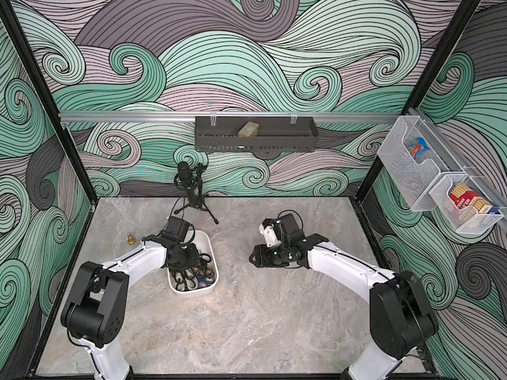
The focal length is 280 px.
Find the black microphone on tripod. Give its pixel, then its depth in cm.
(189, 176), 98.2 cm
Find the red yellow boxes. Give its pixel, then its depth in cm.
(462, 195), 67.6 cm
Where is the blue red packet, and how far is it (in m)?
(420, 145), 0.850 m
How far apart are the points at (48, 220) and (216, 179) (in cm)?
65.3
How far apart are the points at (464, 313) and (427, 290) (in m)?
0.133
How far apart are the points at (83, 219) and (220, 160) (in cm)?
63.9
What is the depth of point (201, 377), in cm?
79.4
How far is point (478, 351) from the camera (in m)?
0.721
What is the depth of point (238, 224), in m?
1.144
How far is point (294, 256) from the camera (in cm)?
67.2
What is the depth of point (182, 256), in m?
0.811
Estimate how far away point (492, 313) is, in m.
0.687
